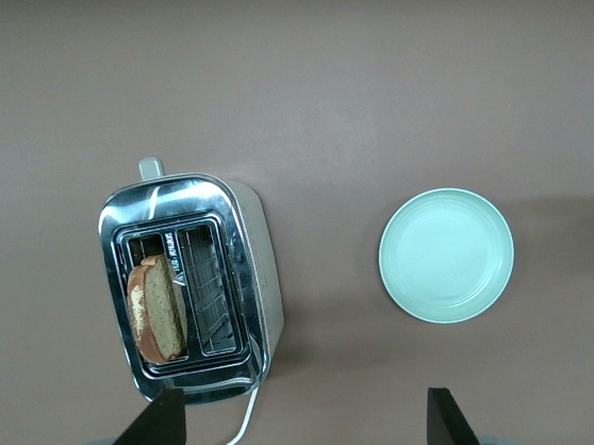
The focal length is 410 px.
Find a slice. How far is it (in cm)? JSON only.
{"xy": [155, 315], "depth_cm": 40.1}
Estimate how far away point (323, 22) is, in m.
0.59
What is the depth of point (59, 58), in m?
0.58
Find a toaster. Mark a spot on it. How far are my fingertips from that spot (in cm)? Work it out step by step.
Where the fingertips would meet: at (307, 397), depth ~ 16.4 cm
Toaster: at (203, 220), depth ~ 42.8 cm
Forward = object depth - fingertip depth = 42.8 - 16.4 = 26.4 cm
Right of the fingertips ~ -12.4 cm
Down from the fingertips ~ -8.3 cm
Distance = sqrt(forward**2 + right**2 + down**2) = sqrt(26.4**2 + (-12.4)**2 + (-8.3)**2) = 30.3 cm
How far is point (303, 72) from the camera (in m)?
0.59
